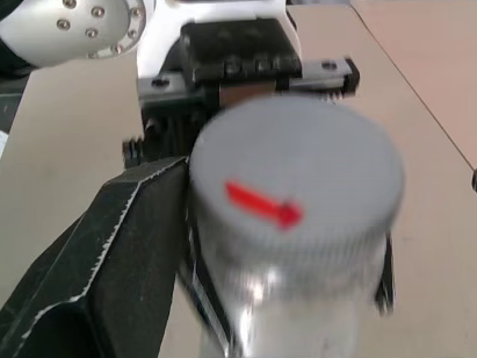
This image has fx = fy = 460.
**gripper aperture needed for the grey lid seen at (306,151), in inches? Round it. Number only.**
2

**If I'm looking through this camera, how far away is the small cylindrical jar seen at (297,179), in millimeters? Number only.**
94

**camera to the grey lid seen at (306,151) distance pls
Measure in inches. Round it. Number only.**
4

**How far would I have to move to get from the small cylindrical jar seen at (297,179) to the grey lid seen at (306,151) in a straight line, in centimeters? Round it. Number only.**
1

